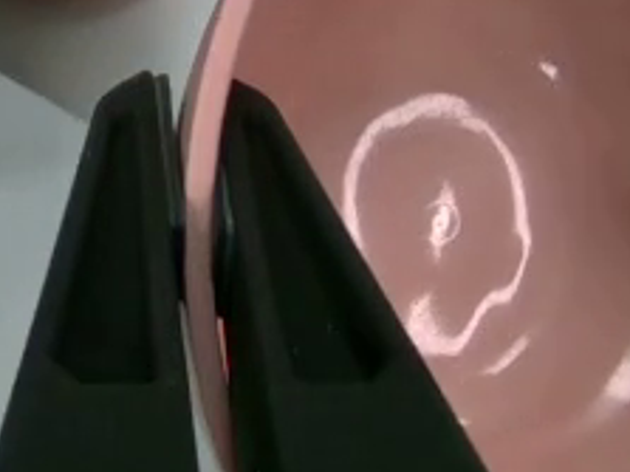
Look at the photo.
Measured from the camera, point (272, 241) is 9.6 cm away.
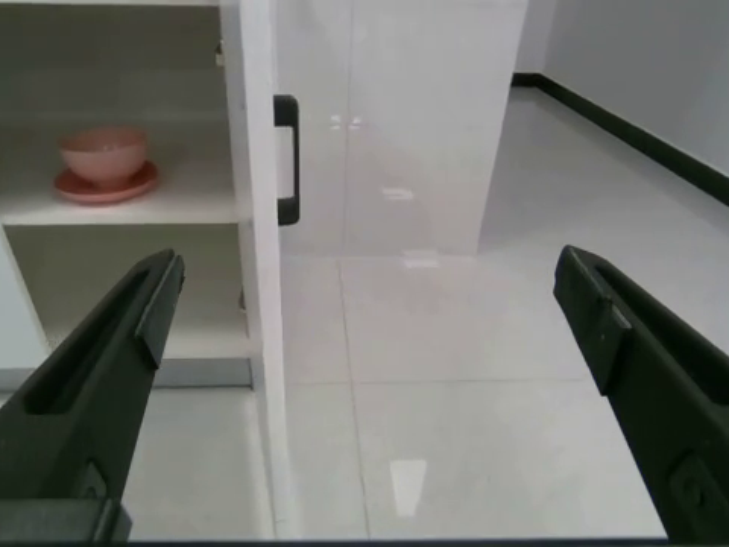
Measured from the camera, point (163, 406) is 91.7 cm away.
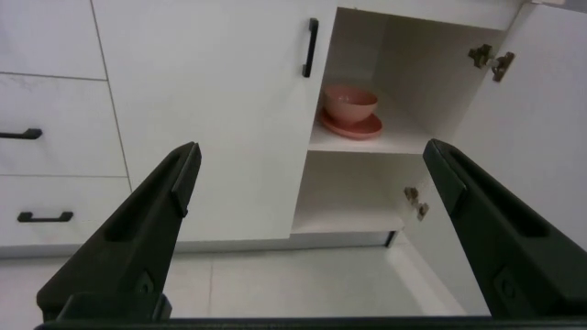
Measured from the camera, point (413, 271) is 92.1 cm away.
